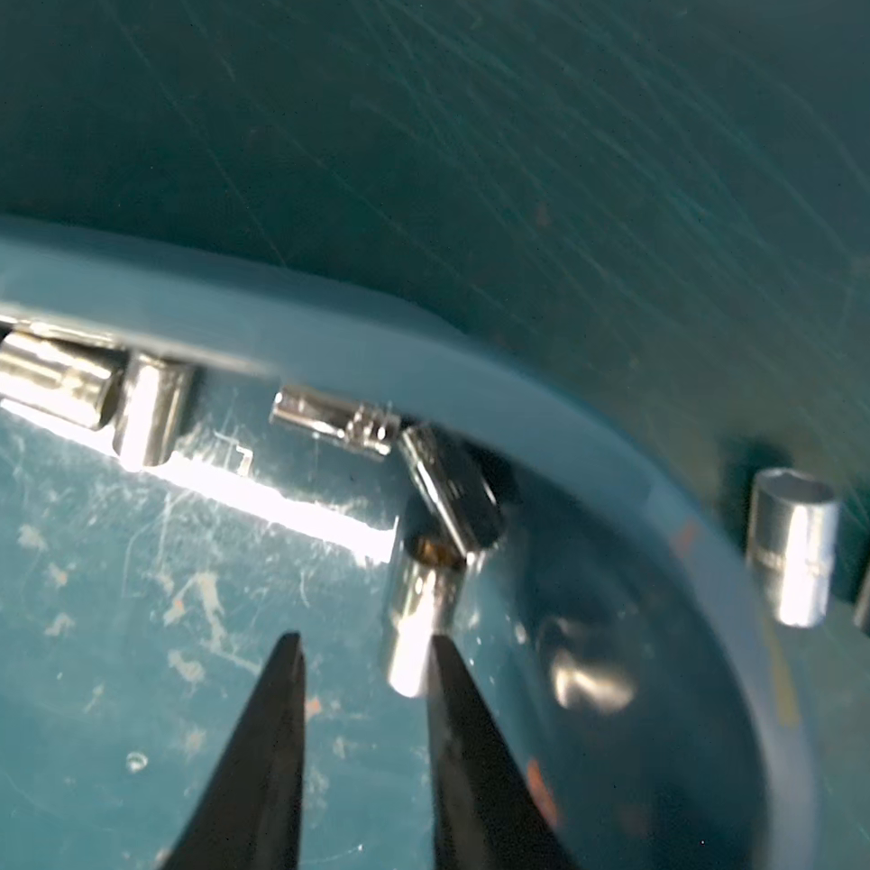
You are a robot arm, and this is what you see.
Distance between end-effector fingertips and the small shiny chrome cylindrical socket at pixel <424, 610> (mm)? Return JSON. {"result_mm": 22}
